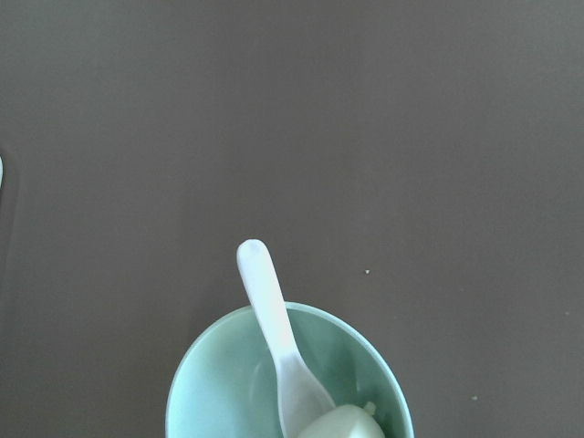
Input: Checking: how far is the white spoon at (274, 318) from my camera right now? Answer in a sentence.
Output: The camera is 22.2 cm from the white spoon at (274, 318).
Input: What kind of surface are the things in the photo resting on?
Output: A flat, dark grey-brown surface
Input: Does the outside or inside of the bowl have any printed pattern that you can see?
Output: No, the visible part of the bowl is a plain colour with no printed pattern.
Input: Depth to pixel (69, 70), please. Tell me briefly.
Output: 36.2 cm.
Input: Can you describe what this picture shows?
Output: A pale green bowl at the bottom of the view holds a white spoon and a pale rounded object, with mostly empty dark surface around it.
